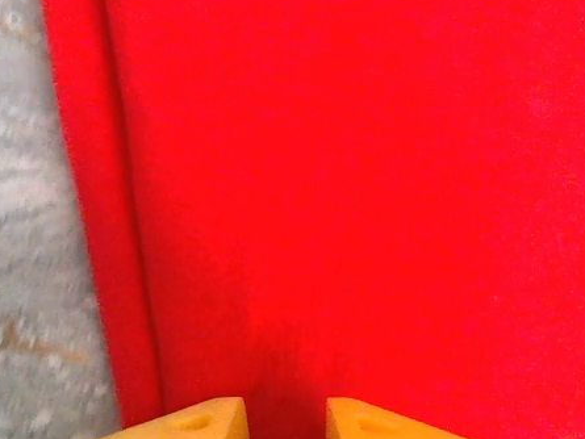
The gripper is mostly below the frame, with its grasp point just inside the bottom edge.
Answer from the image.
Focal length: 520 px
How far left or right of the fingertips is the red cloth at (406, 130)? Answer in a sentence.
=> The lateral offset of the red cloth at (406, 130) from the gripper fingertips is 1.1 inches right.
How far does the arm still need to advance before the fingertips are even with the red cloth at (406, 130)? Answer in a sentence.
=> Measured along the approach axis, the fingertips are short of the red cloth at (406, 130) by 1.7 inches.
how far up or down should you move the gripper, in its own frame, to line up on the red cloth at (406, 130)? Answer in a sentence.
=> In the tool frame, the red cloth at (406, 130)'s up/down displacement from the approach line is 1.7 inches up.
